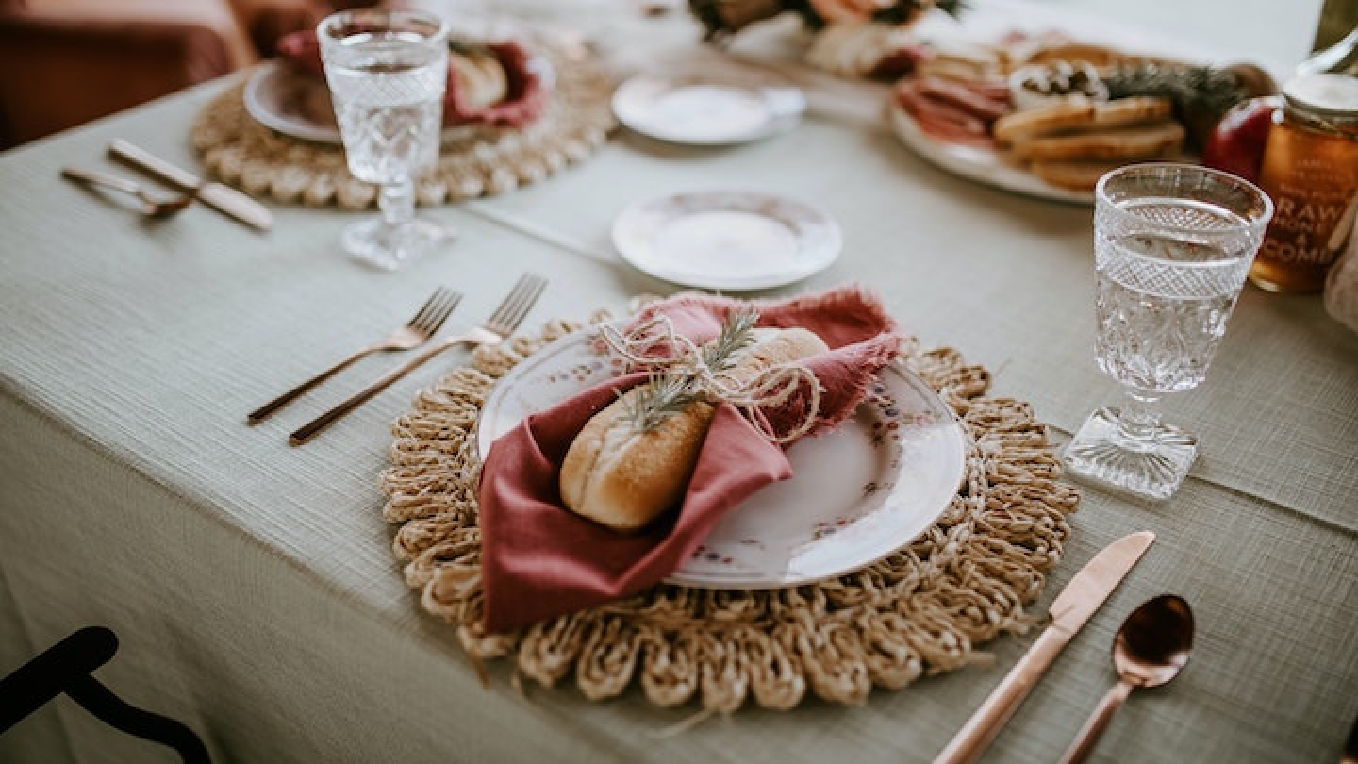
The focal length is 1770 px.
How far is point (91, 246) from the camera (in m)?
1.23
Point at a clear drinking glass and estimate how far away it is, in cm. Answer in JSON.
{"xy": [1162, 310], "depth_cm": 97.0}
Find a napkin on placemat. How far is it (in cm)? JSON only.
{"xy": [723, 476], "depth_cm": 88.6}
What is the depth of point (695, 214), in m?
1.28
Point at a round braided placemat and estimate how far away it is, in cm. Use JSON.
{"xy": [755, 623], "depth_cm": 87.3}
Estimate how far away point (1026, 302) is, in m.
1.19
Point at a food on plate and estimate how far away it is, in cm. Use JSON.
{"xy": [1077, 108], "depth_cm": 130.8}
